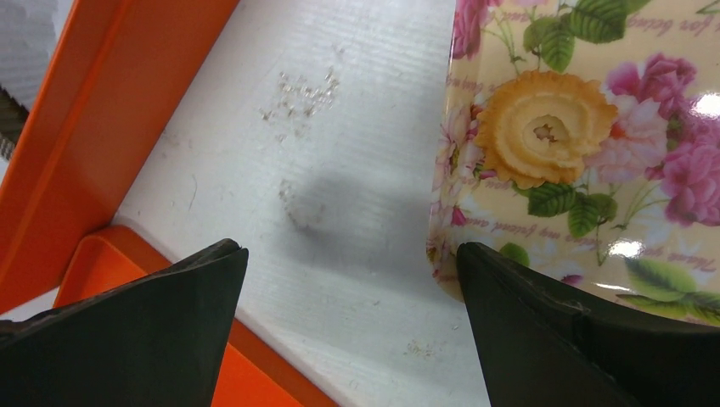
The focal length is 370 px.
The orange flower-shaped cookie should sit in the middle of the final image. Adding canvas is not allowed, only trimming: which side, right or left?
Answer:
left
Does the orange flower-shaped cookie appear somewhere other than left of the photo's centre?
Answer:
yes
Moving sideways, through which edge could the flowered tray at <576, 182> leave the frame only after the longer trip: left or right?
Answer:
left
